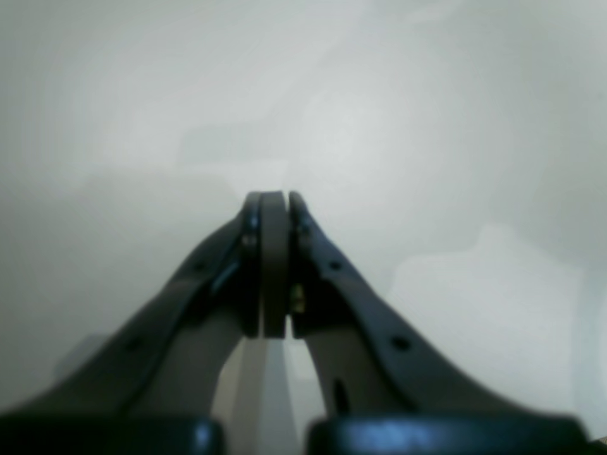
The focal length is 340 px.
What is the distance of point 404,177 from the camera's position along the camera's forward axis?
15.1 cm

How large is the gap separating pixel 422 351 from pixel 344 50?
0.419ft

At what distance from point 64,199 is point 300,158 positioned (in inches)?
3.73

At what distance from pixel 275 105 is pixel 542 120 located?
11.8 centimetres

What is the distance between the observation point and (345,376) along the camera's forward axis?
0.075 m

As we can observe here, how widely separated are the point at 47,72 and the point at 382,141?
13.8 cm

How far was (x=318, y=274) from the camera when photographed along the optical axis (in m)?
0.084

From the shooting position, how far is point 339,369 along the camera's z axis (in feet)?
0.256

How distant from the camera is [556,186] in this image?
162 millimetres

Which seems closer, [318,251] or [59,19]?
[318,251]

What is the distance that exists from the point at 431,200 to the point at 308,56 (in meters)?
0.080

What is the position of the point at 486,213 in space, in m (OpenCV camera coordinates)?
(0.079, -0.006, 0.157)

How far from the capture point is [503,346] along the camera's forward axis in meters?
0.157

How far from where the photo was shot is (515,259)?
0.520 feet

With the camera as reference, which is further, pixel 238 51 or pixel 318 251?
pixel 238 51

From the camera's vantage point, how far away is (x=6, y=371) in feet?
0.390

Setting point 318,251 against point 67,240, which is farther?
point 67,240

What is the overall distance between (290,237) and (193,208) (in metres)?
0.053

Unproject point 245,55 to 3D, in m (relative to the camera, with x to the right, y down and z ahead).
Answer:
(-0.024, -0.070, 0.139)

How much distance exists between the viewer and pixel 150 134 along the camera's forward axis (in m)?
0.132

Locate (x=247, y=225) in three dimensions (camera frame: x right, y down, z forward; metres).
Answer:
(-0.017, -0.001, 0.100)
